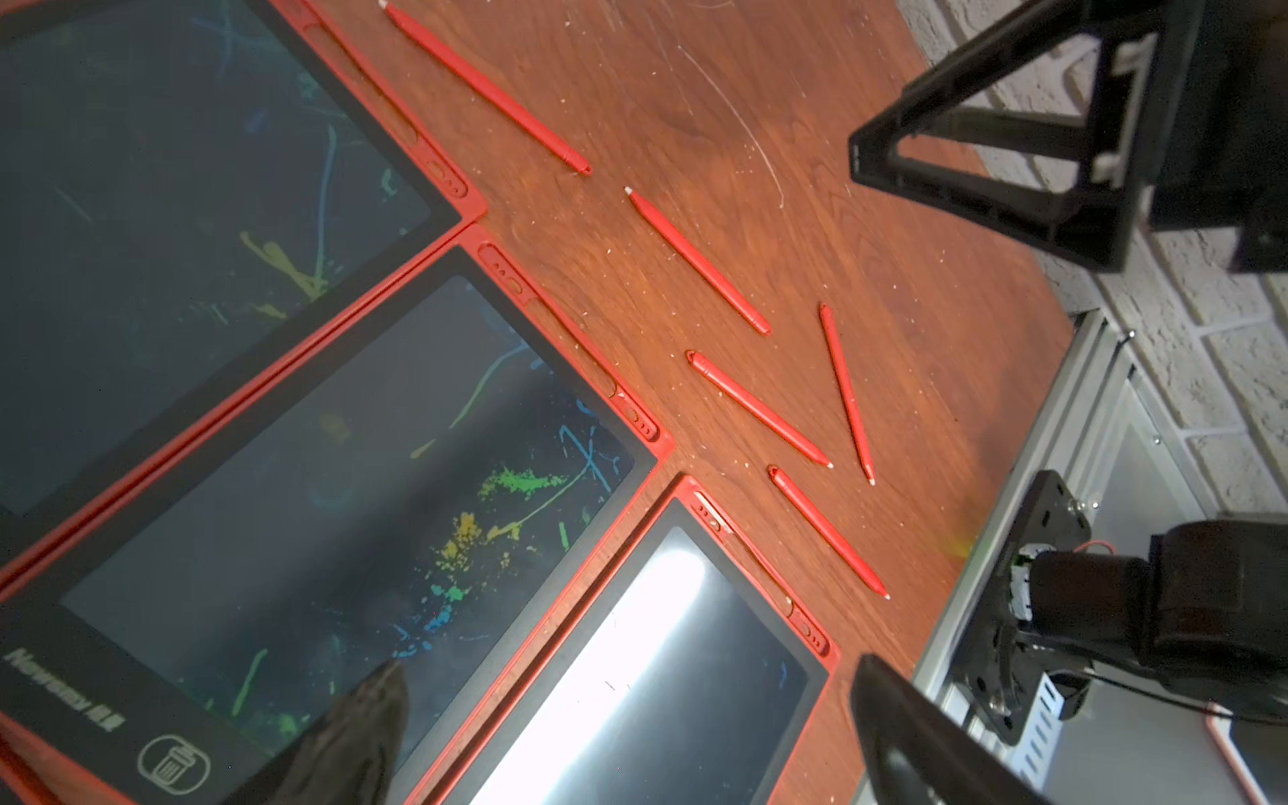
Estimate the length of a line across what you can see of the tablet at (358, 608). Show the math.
True span ≈ 14.4 cm
Edge pixels: (217, 427), (457, 735)
Apparent span = √((457 - 217)² + (735 - 427)²) = 390 px
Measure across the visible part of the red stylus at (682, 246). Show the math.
True span ≈ 11.5 cm
Edge pixels: (625, 188), (769, 333)
Apparent span = √((769 - 625)² + (333 - 188)²) = 204 px
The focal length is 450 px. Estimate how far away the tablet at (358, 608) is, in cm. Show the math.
Depth = focal length × true span / apparent span = 450 × 14.4 / 390 = 16.6 cm
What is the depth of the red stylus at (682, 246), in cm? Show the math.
Depth = focal length × true span / apparent span = 450 × 11.5 / 204 = 25.4 cm
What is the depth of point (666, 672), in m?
0.220
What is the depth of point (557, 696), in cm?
19.9
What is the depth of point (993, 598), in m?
0.314
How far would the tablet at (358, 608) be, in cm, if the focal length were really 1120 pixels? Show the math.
Depth = focal length × true span / apparent span = 1120 × 14.4 / 390 = 41.4 cm
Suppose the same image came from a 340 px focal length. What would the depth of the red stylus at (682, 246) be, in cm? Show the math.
Depth = focal length × true span / apparent span = 340 × 11.5 / 204 = 19.2 cm
